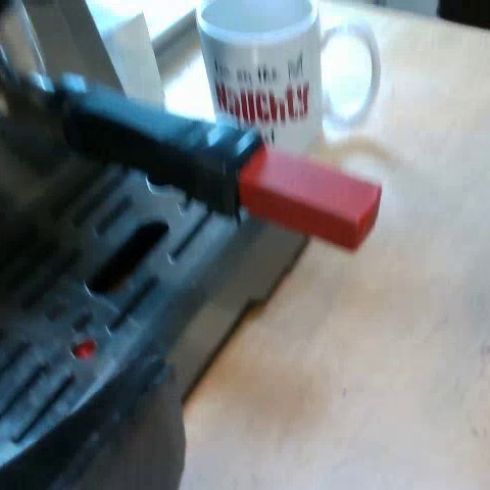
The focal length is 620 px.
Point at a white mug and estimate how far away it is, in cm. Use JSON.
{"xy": [261, 45], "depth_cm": 38.9}
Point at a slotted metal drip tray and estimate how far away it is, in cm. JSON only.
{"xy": [105, 260], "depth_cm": 31.9}
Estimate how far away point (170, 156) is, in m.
0.214
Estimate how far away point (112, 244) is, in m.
0.326
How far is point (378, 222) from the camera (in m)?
0.414
